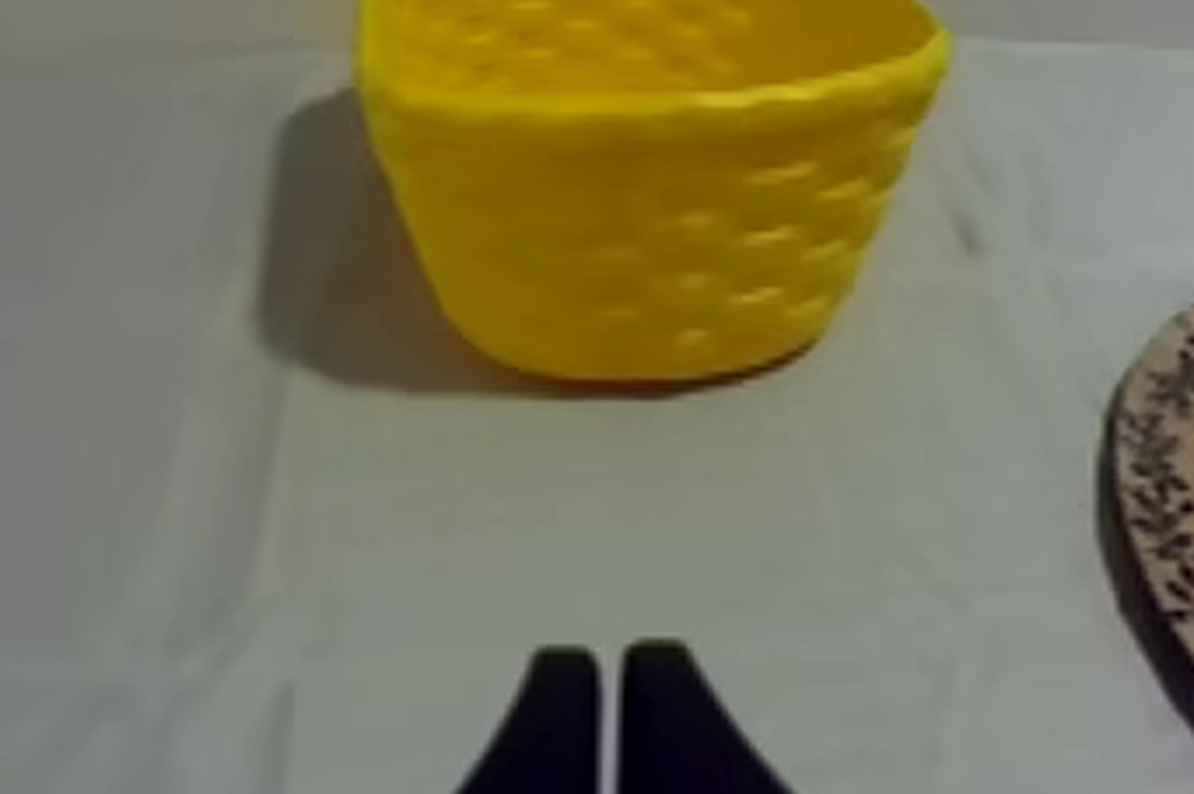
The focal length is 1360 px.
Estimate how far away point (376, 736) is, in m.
0.342
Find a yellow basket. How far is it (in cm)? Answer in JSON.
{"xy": [653, 54], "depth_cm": 59.3}
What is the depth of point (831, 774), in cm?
33.3
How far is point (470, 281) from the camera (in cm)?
42.9
